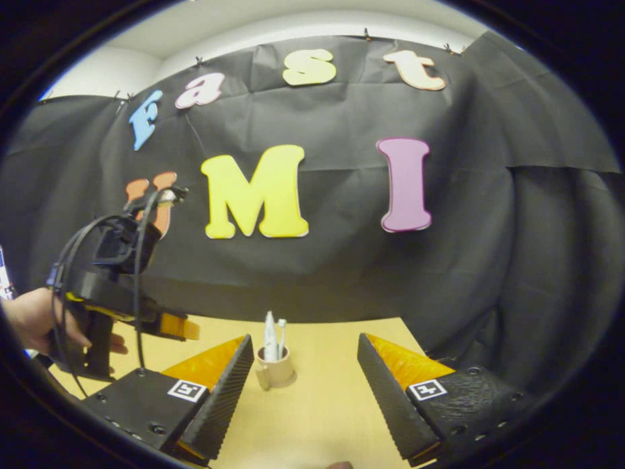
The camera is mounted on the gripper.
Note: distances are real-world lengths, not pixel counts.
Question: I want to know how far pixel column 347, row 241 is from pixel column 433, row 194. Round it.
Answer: roughly 31 centimeters

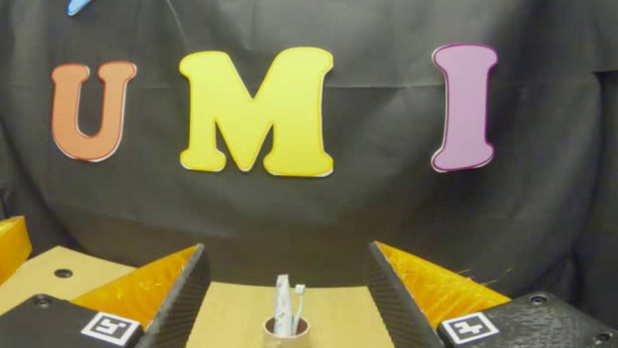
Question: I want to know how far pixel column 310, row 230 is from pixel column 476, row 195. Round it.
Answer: roughly 39 centimeters

